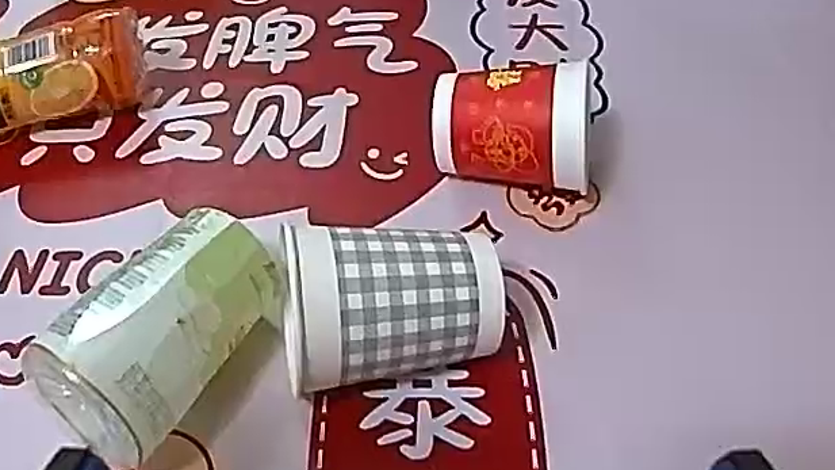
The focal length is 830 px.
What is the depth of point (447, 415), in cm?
34.1
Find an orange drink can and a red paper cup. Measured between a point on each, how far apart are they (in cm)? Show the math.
Orange drink can: pixel (41, 77), depth ≈ 44.8 cm
Red paper cup: pixel (514, 125), depth ≈ 39.8 cm
Gap in the image plane ≈ 27.0 cm
Depth gap = 44.8 - 39.8 = 5.0 cm
Total distance = sqrt(gap in the image plane^2 + depth gap^2) = sqrt(27.0^2 + 5.0^2) = 27.5 cm
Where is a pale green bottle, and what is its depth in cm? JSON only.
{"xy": [156, 335], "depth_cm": 30.1}
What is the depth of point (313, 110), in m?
0.49
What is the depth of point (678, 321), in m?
0.37
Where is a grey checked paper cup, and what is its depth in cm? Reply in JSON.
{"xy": [393, 308], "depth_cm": 31.4}
